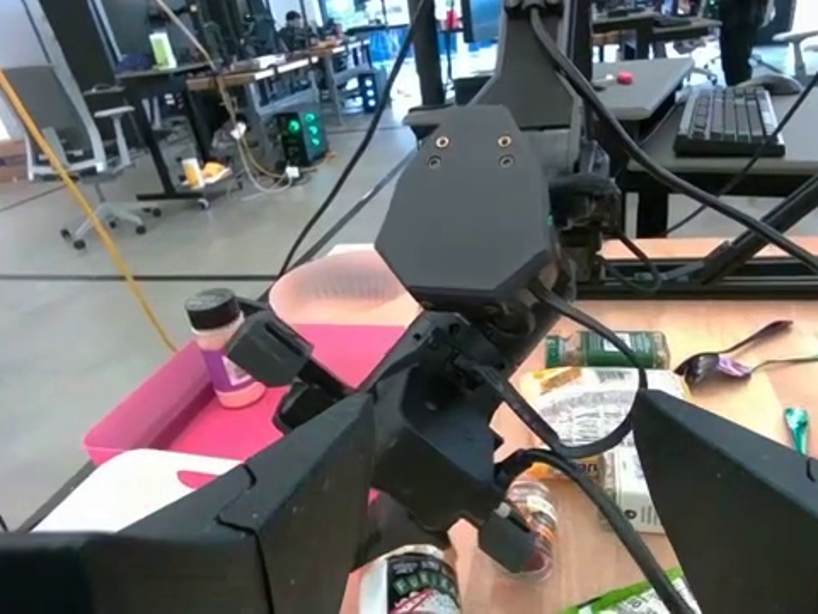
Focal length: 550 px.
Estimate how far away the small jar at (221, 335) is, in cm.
52.8
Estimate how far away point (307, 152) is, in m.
4.606
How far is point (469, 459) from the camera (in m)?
0.213
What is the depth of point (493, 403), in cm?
26.2
